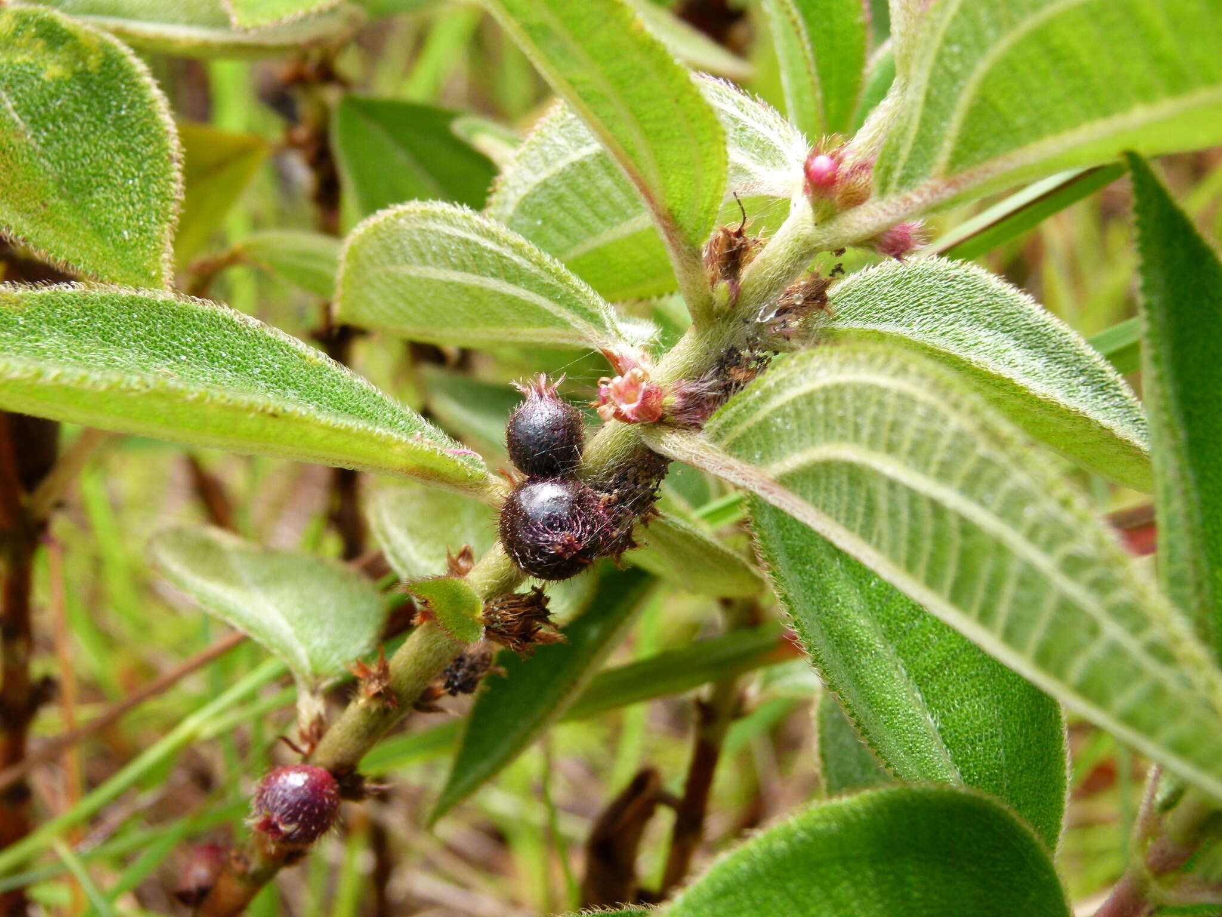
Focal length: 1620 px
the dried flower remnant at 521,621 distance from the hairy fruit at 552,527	0.5 inches
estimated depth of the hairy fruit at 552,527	4.4 inches
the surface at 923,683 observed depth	4.7 inches
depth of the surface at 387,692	4.9 inches
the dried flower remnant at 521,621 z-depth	4.8 inches
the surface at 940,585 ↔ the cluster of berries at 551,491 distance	1.2 inches
